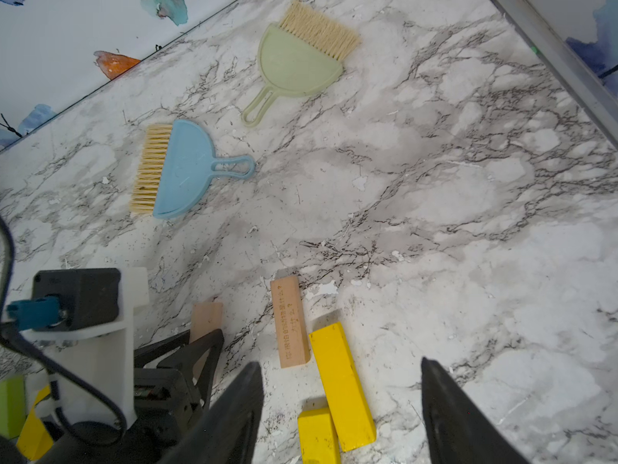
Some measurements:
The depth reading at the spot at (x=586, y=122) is 21.7 centimeters.
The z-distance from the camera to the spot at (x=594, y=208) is 20.2 centimeters.
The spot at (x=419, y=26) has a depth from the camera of 28.7 centimeters.
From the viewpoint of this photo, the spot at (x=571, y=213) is 20.7 centimeters away.
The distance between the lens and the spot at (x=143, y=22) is 39.6 centimeters.
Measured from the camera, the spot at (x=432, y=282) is 23.0 centimeters away.
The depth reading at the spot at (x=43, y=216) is 39.3 centimeters.
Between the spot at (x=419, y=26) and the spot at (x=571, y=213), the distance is 24.4 centimeters.
